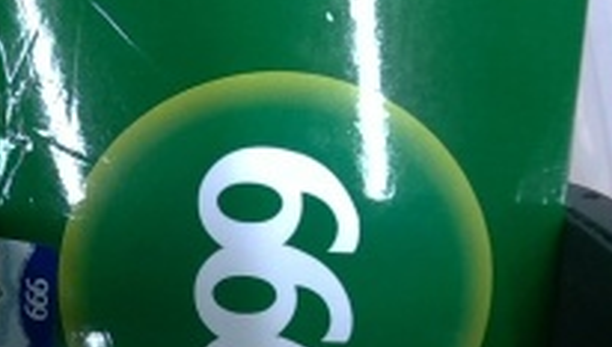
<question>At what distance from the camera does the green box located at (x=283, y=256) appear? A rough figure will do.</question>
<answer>Roughly 8 centimetres.</answer>
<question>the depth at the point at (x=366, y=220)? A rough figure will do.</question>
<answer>Roughly 8 centimetres.</answer>
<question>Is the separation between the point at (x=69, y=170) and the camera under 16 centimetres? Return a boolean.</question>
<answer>True</answer>
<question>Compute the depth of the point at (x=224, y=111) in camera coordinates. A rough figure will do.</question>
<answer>Roughly 8 centimetres.</answer>
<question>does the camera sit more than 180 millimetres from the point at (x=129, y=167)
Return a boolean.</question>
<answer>False</answer>
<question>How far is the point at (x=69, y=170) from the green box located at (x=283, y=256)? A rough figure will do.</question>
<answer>Roughly 3 centimetres.</answer>
